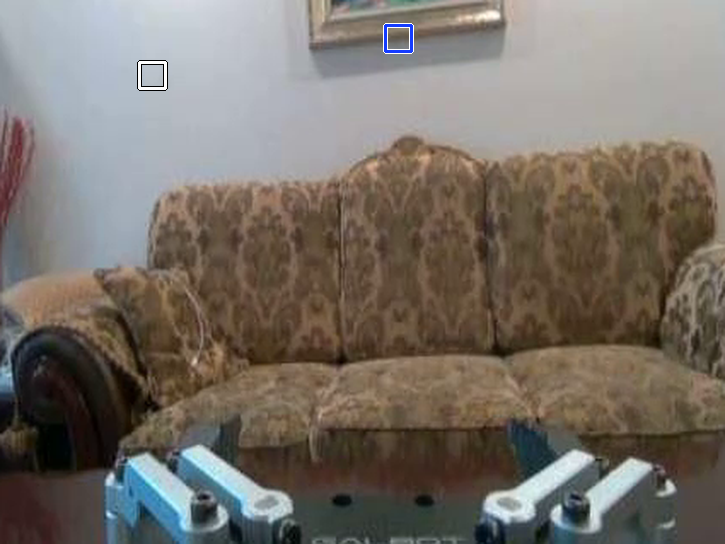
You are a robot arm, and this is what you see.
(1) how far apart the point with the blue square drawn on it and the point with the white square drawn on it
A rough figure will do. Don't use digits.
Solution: one hundred five centimetres
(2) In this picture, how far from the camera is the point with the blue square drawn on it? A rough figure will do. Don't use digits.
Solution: two hundred twenty-three centimetres
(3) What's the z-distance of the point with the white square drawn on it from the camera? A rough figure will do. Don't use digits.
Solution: two hundred thirty-three centimetres
